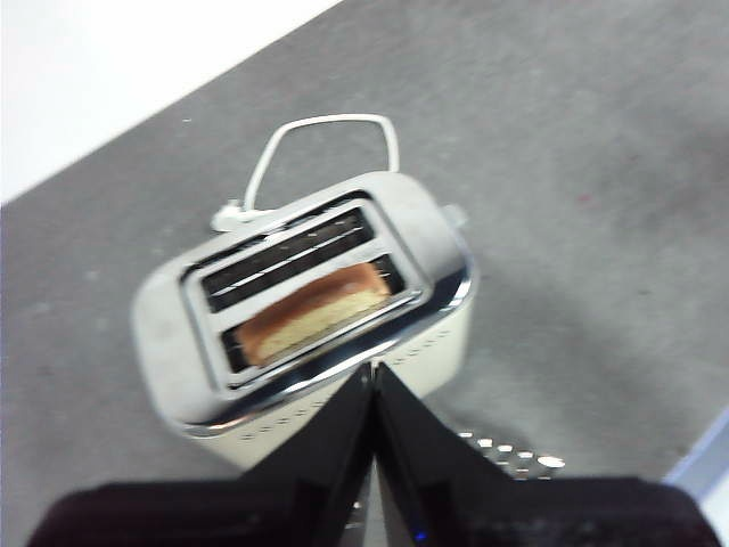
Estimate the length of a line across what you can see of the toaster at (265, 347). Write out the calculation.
Actual size: about 24.9 cm
Endpoints: (160, 414), (456, 227)
Size in the image = sqrt((456 - 160)^2 + (414 - 227)^2) = 350 px
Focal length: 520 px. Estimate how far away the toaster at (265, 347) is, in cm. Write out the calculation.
Distance from the camera = focal length * actual size / size in the image = 520 * 24.9 / 350 = 37.0 cm
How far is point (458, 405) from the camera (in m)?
0.512
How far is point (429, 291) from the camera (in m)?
0.372
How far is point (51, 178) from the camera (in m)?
0.732
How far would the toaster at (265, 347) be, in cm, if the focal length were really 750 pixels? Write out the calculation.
Distance from the camera = focal length * actual size / size in the image = 750 * 24.9 / 350 = 53.4 cm
